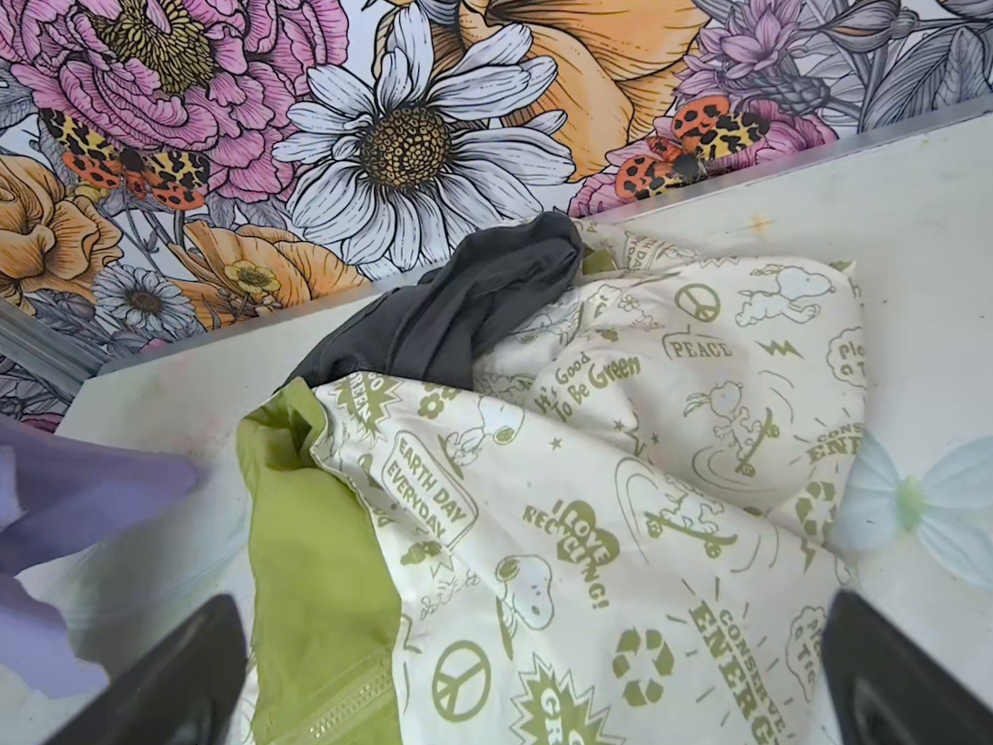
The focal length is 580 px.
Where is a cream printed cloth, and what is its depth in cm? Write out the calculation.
Position in the image: (603, 501)
Endpoints: (368, 505), (835, 505)
Size in pixels = 835 − 368 = 467 px
Physical size ≈ 27.6 cm
Distance from the camera = focal length × physical size / size in pixels = 580 × 27.6 / 467 = 34.3 cm
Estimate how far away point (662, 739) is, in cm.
26.6
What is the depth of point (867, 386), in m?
0.391
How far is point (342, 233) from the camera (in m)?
0.665
